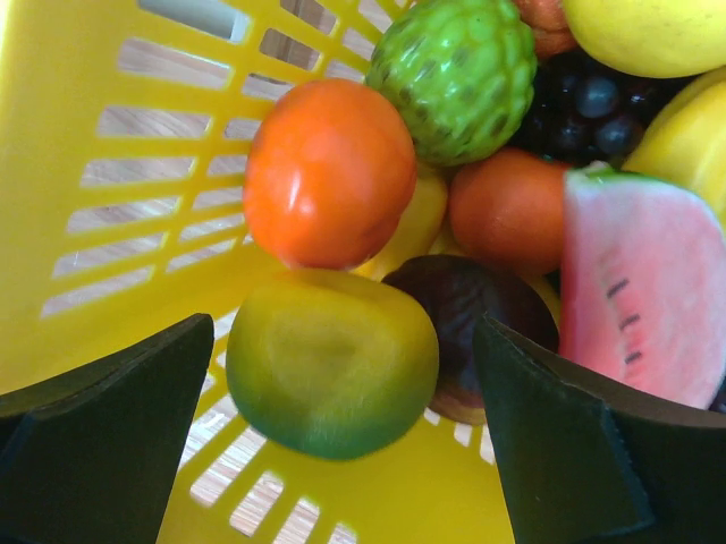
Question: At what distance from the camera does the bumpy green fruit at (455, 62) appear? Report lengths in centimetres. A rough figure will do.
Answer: 17 cm

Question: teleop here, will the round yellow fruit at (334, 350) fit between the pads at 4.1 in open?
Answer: Yep

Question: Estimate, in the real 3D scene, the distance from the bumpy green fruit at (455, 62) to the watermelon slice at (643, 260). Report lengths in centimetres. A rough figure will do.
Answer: 10 cm

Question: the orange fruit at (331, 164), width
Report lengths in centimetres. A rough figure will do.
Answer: 6 cm

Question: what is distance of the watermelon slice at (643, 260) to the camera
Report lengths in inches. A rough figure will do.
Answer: 6 in

